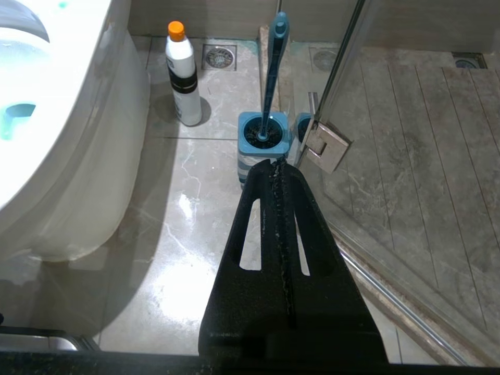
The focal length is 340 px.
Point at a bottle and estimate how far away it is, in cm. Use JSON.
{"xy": [178, 45], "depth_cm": 64.6}
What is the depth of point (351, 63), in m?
0.365
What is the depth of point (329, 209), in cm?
61.0
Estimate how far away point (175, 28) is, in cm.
62.9
